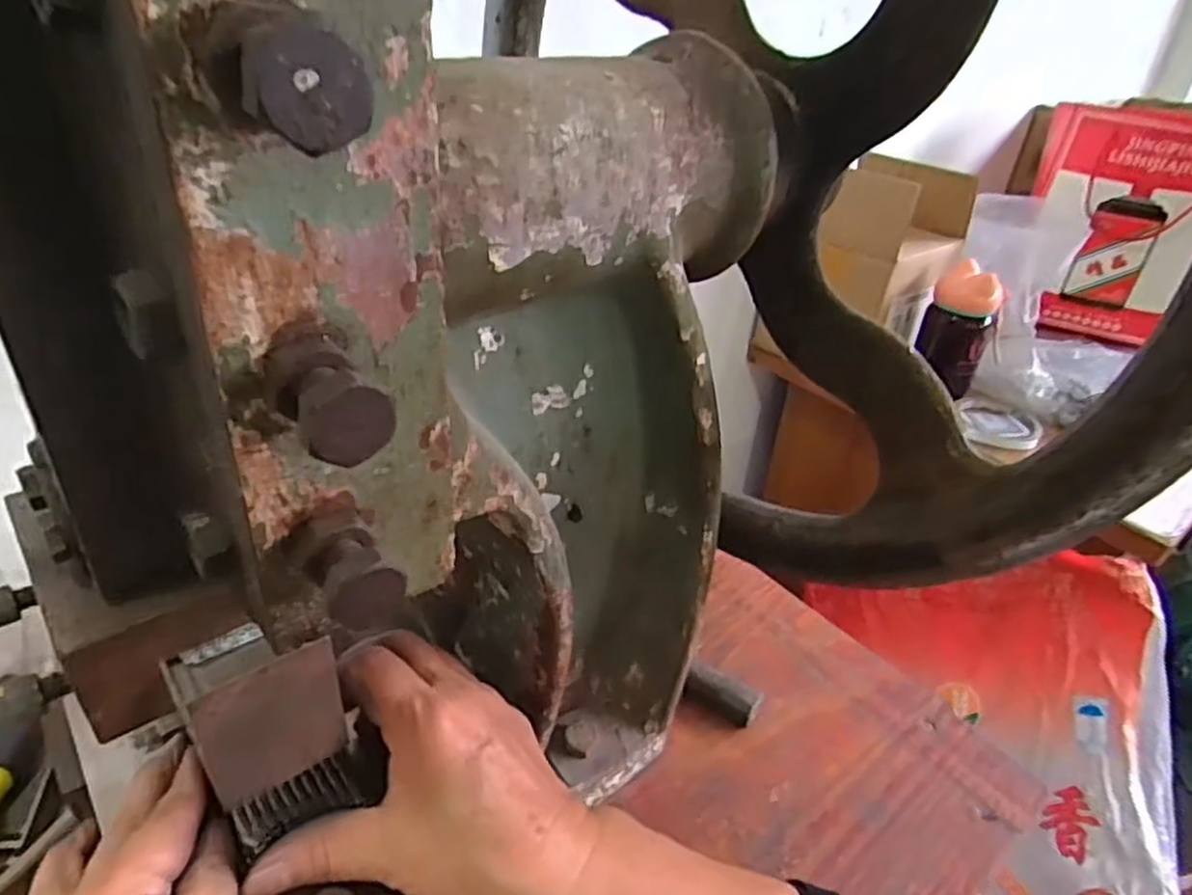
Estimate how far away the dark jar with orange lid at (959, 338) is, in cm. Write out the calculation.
Edge pixels: (995, 273), (946, 387)
Physical size ≈ 13.8 cm
Size in the image = √((995 − 946)² + (387 − 273)²) = 124 px
Focal length ≈ 740 px
Distance = focal length × physical size ÷ size in the image = 740 × 13.8 ÷ 124 = 82.4 cm
